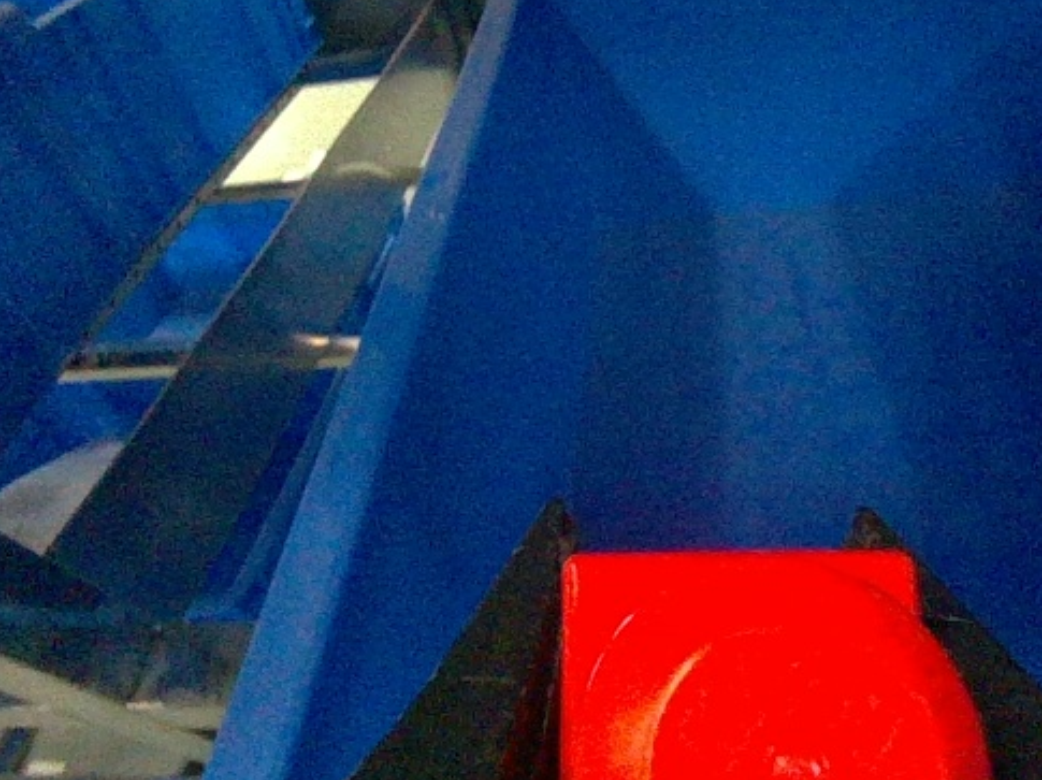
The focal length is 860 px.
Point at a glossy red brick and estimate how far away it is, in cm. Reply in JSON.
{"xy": [755, 690], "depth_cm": 6.3}
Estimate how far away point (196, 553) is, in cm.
42.5
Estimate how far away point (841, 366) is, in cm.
44.0
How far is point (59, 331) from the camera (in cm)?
53.5
